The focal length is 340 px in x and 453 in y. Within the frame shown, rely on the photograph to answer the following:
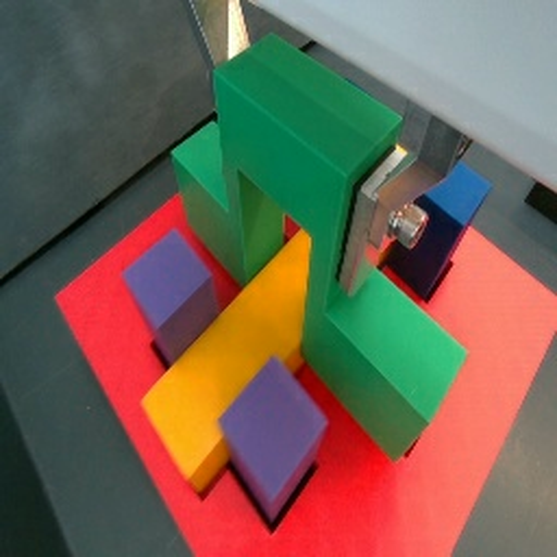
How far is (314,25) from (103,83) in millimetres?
293

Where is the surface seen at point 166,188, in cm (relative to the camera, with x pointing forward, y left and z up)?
(32.5, 10.1, 6.7)

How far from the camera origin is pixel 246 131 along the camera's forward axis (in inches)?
4.97

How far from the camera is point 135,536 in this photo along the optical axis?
205 millimetres

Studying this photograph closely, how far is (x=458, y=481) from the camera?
0.17m

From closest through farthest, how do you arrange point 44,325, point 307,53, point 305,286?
point 305,286 → point 44,325 → point 307,53

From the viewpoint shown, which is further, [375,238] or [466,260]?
[466,260]

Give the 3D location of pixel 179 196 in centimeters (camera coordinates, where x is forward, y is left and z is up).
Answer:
(24.7, 6.7, 4.6)

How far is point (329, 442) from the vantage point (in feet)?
0.58

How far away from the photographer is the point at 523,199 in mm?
319

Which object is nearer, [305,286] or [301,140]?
[301,140]

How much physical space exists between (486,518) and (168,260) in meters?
0.22

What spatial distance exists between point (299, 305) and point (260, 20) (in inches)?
12.05

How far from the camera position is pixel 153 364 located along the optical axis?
0.19 m

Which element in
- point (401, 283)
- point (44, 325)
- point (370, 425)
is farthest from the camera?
point (44, 325)

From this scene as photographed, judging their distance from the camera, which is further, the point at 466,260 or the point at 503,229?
the point at 503,229

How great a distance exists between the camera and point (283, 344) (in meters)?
0.17

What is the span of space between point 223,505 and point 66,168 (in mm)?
256

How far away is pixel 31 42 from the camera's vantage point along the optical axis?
0.903 ft

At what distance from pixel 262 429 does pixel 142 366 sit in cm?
9.8

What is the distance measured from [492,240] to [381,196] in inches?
10.05

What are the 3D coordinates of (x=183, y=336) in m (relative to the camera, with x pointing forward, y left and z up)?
(0.162, 0.042, -0.020)

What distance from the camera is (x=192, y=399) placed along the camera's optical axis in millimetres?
158
